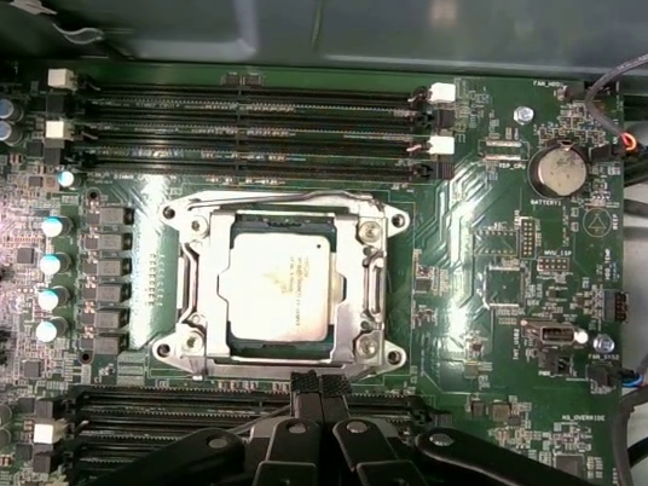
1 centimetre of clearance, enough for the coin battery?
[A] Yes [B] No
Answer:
B
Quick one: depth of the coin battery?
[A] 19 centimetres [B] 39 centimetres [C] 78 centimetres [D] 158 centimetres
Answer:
A
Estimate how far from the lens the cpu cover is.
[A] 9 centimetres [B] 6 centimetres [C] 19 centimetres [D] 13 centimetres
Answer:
C
